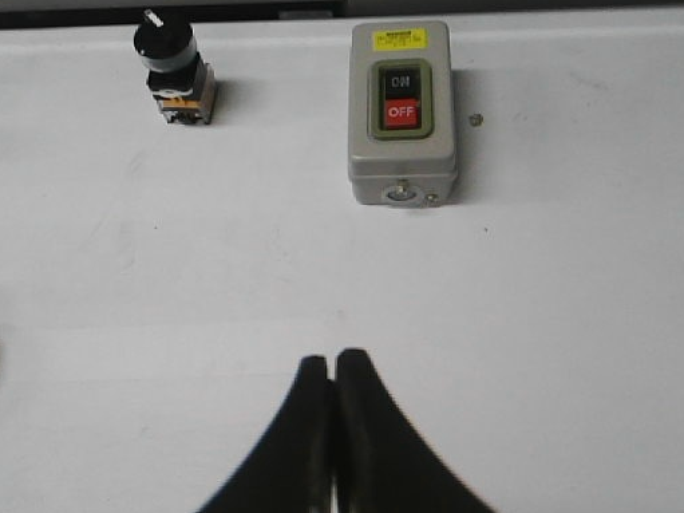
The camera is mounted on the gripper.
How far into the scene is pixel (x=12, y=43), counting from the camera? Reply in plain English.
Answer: It's 467 mm away.
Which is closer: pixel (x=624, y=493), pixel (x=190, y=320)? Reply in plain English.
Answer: Pixel (x=624, y=493) is the nearer one.
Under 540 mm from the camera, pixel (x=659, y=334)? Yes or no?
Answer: yes
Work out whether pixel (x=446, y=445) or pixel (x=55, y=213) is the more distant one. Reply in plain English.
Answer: Pixel (x=55, y=213), by depth.
